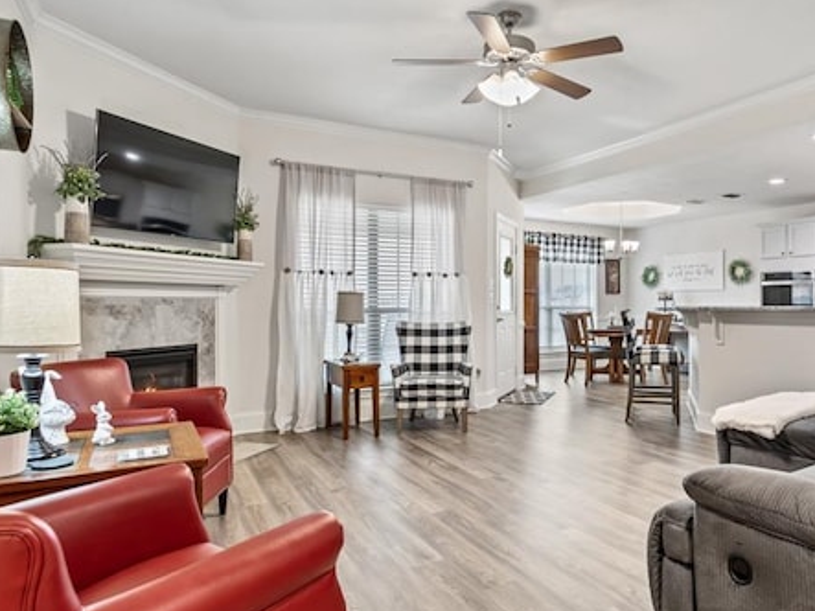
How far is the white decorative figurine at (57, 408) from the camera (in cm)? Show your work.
Edge pixels: (60, 375), (53, 448)
Physical size: about 24.8 cm
Size in pixels = sqrt((60 - 53)^2 + (448 - 375)^2) = 73 px
Focal length: about 580 px
Distance from the camera = focal length * physical size / size in pixels = 580 * 24.8 / 73 = 197.0 cm
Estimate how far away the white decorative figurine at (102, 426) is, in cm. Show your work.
Edge pixels: (102, 400), (102, 446)
Physical size: about 17.2 cm
Size in pixels = 446 - 400 = 46 px
Distance from the camera = focal length * physical size / size in pixels = 580 * 17.2 / 46 = 216.9 cm
